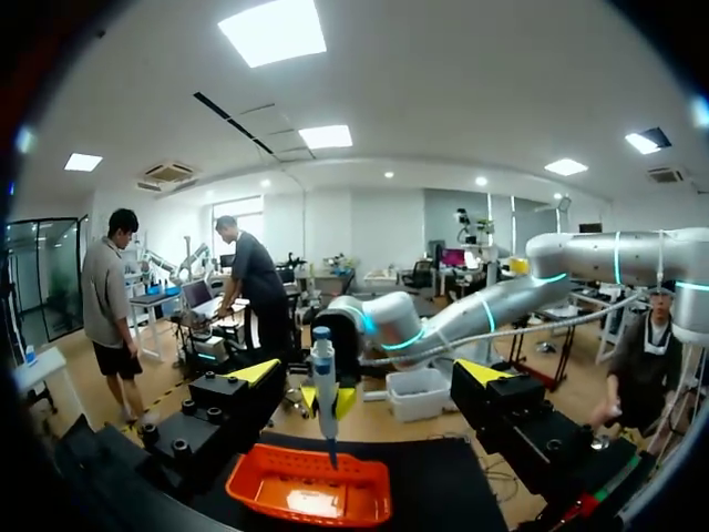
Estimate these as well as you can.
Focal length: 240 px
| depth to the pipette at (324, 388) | 22.8 cm. |
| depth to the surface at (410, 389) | 165.2 cm. |
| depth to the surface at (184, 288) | 154.7 cm. |
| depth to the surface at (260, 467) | 35.5 cm. |
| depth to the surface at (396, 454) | 45.0 cm. |
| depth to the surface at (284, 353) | 148.9 cm. |
